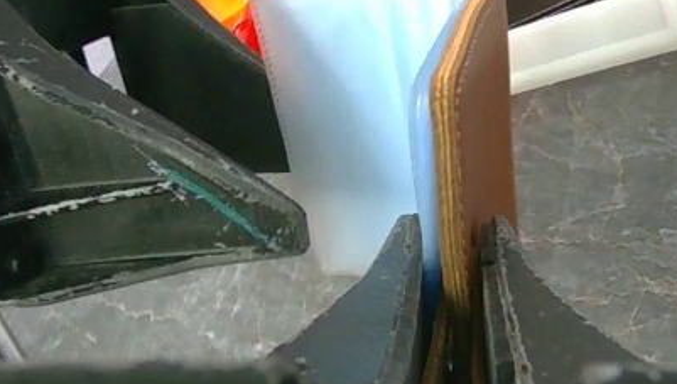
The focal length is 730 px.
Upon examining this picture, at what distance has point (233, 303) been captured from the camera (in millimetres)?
439

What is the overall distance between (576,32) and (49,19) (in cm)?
20.2

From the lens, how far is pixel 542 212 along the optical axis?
1.062 ft

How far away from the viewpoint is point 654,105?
30.8cm

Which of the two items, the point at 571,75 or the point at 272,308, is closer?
the point at 571,75

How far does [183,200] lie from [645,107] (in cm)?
21.7

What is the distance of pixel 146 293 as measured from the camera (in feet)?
1.647

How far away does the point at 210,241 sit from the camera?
0.194 metres

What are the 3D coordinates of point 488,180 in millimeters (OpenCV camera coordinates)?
(29, -2, 136)

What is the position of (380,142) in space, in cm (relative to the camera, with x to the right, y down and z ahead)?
(1.1, -1.2, 17.5)

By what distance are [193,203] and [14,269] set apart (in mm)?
49

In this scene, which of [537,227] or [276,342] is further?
[276,342]

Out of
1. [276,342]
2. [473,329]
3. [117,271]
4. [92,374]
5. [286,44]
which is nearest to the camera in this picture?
[92,374]

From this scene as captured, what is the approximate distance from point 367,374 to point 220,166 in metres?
0.118

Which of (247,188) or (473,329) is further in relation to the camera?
(247,188)

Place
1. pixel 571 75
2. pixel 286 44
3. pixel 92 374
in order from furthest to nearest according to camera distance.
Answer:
pixel 571 75 → pixel 286 44 → pixel 92 374

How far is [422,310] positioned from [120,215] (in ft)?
0.349

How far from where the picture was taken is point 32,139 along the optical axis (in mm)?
192

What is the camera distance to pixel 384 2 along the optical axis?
15.8 centimetres

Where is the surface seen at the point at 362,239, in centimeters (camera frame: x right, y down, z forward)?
(0.7, 1.2, 18.9)

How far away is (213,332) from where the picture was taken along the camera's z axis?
44.0 centimetres

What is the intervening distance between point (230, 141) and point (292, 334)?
17.2 centimetres

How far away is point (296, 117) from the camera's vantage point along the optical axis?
0.185 m
